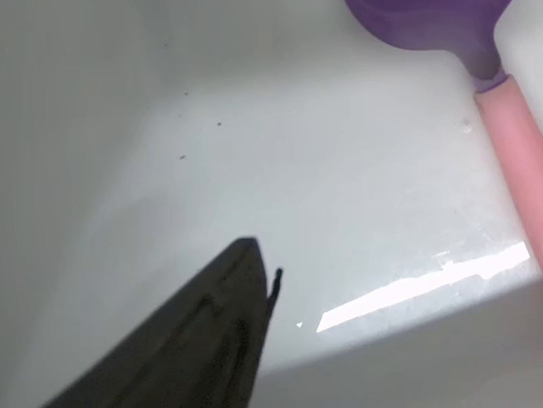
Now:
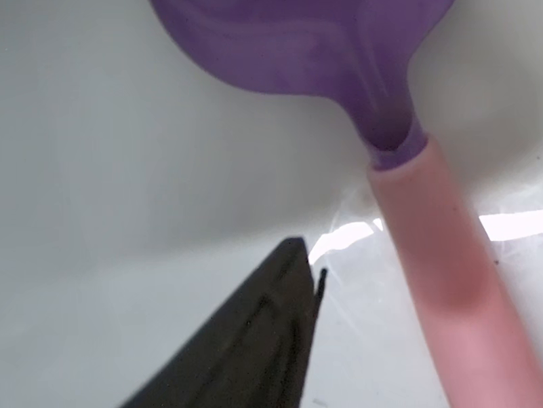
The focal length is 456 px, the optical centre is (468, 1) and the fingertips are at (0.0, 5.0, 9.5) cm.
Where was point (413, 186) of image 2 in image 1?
[501, 101]
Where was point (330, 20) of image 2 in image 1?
[446, 7]
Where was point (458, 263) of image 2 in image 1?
[532, 146]
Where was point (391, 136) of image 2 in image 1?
[487, 72]
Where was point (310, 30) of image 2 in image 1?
[435, 13]
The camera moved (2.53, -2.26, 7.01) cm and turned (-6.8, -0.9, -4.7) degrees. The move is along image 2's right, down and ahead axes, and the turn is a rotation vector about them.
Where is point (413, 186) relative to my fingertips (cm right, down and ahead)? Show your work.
In image 1: (501, 101)
Lens distortion: small
Without the rotation = (501, 101) rotated by (6.8, 0.9, 4.7) degrees = (502, 48)
Shift in y = 48 - 186 = -138 px
Pixels from centre = 48 - 1 = 47 px
Depth = (focal length * move down - pixels from centre * move ahead) / shift = (456 * (-2.26) - 47 * 7.01) / (-138) = (-1030.56 - 329.47) / (-138) = -1360.03 / (-138) = 9.9 cm
Right of the camera ~ -1.2 cm
Down from the camera ~ 3.7 cm
Offset = (right, down, depth) - fingertips = (-1.2, 3.7, 9.9) - (0.0, 5.0, 9.5) = (-1.2, -1.3, 0.4) cm
Would the fingertips close on that exact spot? maybe
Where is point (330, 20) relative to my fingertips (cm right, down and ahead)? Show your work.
In image 1: (446, 7)
Lens distortion: small
Without the rotation = (446, 7) rotated by (6.8, 0.9, 4.7) degrees = (455, -49)
Shift in x = 455 - 330 = 125 px
Pixels from centre = 455 - 468 = -13 px
Depth = (focal length * move right - pixels from centre * move ahead) / shift = (456 * 2.53 - (-13) * 7.01) / 125 = (1153.68 - (-91.13)) / 125 = 1244.81 / 125 = 10.0 cm
Right of the camera = (x - centre x) * depth / focal length = (330 - 468) * 10.0 / 456 = -3.0 cm
Down from the camera = (y - centre y) * depth / focal length = (20 - 1) * 10.0 / 456 = 0.4 cm
Offset = (right, down, depth) - fingertips = (-3.0, 0.4, 10.0) - (0.0, 5.0, 9.5) = (-3.0, -4.6, 0.5) cm
Would the fingertips close on that exact spot? no
